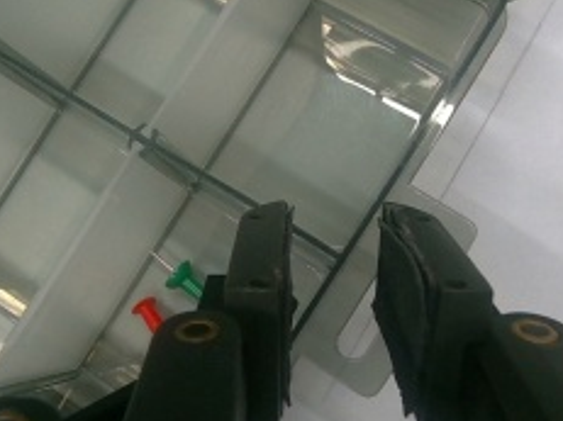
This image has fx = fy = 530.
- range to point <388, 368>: 11 cm
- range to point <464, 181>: 14 cm
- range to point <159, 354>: 6 cm
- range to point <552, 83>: 14 cm
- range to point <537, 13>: 15 cm
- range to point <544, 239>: 14 cm
